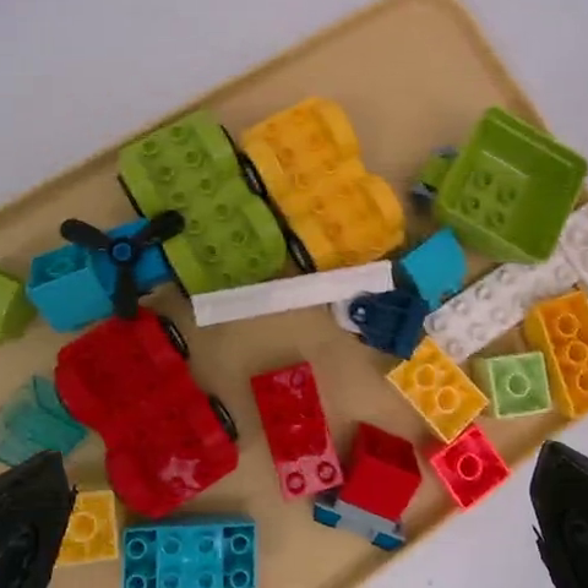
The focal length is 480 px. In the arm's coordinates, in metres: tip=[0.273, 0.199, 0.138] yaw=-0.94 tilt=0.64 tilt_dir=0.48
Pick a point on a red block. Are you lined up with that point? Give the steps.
Red block: pixel (305, 459)
Spot straight below the gripper: (268, 418)
Offset right in the image ≈ 0.019 m
Offset up in the image ≈ -0.020 m
Image right, in the arm's axes = (cos(yaw), sin(yaw)) = (cos(-0.94), sin(-0.94)) = (0.590, -0.808)
Image up, in the arm's axes = (-sin(yaw), cos(yaw)) = (0.808, 0.590)
Move = offset right · image right + offset up · image up = 0.019 · (0.590, -0.808) + (-0.020) · (0.808, 0.590) = (-0.005, -0.027) m
Target = tip + move = (0.273, 0.199) + (-0.005, -0.027) = (0.268, 0.172) m
Distance to move = √((-0.005)² + (-0.027)²) = 0.027 m
Lined up (within 0.02 m)? 0.027 ≥ 0.02, so no
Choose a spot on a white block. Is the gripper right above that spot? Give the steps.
White block: pixel (305, 290)
Spot straight below the gripper: (268, 418)
Offset right in the image ≈ 0.016 m
Offset up in the image ≈ 0.061 m
Image right, in the arm's axes = (cos(yaw), sin(yaw)) = (cos(-0.94), sin(-0.94)) = (0.590, -0.808)
Image up, in the arm's axes = (-sin(yaw), cos(yaw)) = (0.808, 0.590)
Move = offset right · image right + offset up · image up = 0.016 · (0.590, -0.808) + 0.061 · (0.808, 0.590) = (0.059, 0.023) m
Target = tip + move = (0.273, 0.199) + (0.059, 0.023) = (0.332, 0.222) m
Distance to move = √(0.059² + 0.023²) = 0.063 m
Lined up (within 0.02 m)? 0.063 ≥ 0.02, so no
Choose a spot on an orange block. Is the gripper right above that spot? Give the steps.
Orange block: pixel (561, 325)
Spot straight below the gripper: (268, 418)
Offset right in the image ≈ 0.163 m
Offset up in the image ≈ 0.048 m
Image right, in the arm's axes = (cos(yaw), sin(yaw)) = (cos(-0.94), sin(-0.94)) = (0.590, -0.808)
Image up, in the arm's axes = (-sin(yaw), cos(yaw)) = (0.808, 0.590)
Move = offset right · image right + offset up · image up = 0.163 · (0.590, -0.808) + 0.048 · (0.808, 0.590) = (0.135, -0.103) m
Target = tip + move = (0.273, 0.199) + (0.135, -0.103) = (0.408, 0.096) m
Distance to move = √(0.135² + (-0.103)²) = 0.170 m
Lined up (within 0.02 m)? 0.170 ≥ 0.02, so no
